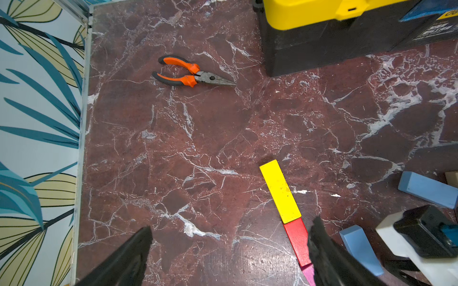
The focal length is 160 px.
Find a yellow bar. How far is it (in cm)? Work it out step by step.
Position in the image: (283, 199)
Opposite edges: (271, 195), (288, 188)
Size in the image = sqrt((288 - 271)**2 + (195 - 188)**2) = 18 px
Real size ~ 2.9 cm
Depth = focal length * real size / size in the image = 160 * 2.9 / 18 = 25.8 cm
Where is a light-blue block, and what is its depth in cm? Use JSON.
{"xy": [353, 236], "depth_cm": 23.5}
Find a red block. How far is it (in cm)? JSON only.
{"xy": [294, 227], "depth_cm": 24.6}
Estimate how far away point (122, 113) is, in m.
0.327
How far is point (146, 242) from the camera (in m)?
0.089
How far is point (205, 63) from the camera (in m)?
0.316
